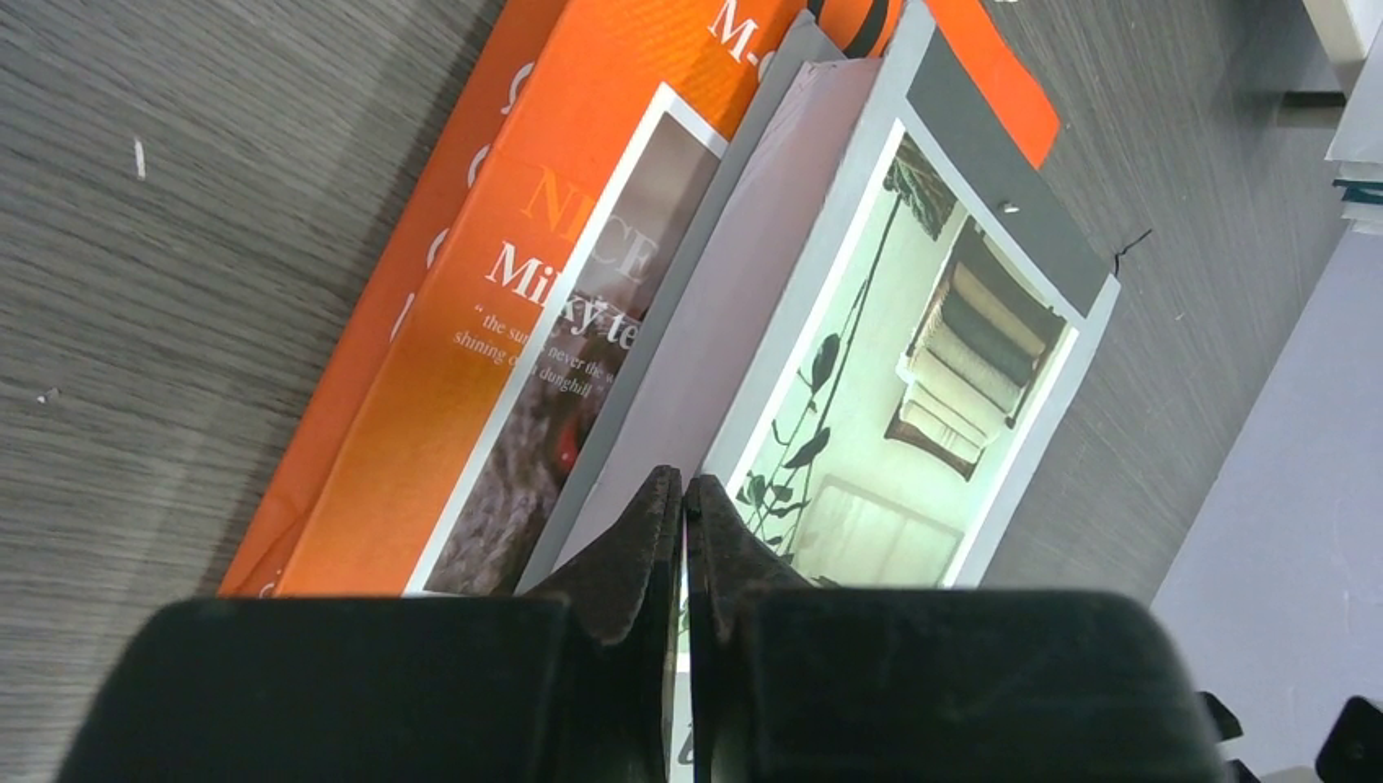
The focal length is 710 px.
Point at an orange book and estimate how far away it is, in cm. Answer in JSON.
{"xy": [486, 338], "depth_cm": 15.4}
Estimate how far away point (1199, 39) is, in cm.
38.7
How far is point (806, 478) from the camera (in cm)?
17.8
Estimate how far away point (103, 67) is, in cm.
12.5
